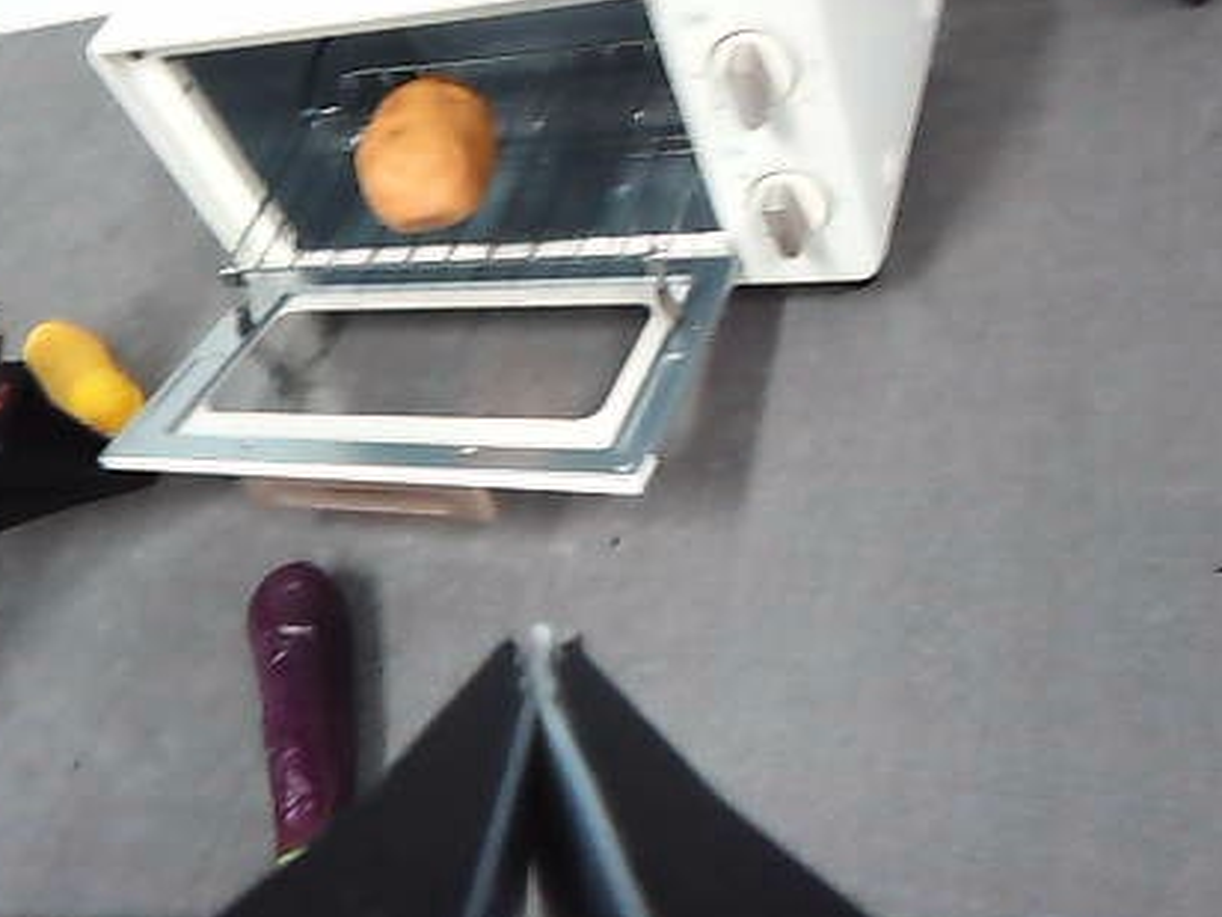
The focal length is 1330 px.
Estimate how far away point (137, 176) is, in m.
0.944
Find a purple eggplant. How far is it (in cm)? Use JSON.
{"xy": [298, 630], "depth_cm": 59.1}
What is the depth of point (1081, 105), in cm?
68.4
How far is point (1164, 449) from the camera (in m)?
0.548
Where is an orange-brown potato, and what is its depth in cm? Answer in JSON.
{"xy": [428, 146], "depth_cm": 63.0}
